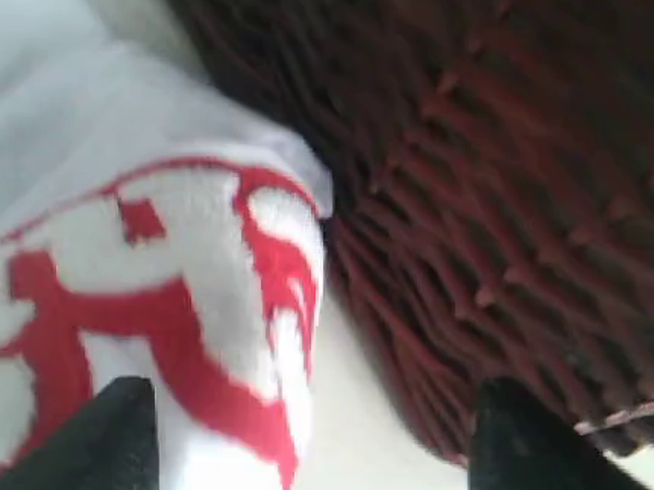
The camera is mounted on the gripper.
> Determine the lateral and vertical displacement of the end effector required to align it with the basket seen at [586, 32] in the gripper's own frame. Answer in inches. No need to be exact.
Right 2 in, then up 2 in.
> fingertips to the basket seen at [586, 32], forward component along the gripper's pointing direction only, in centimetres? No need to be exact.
3 cm.
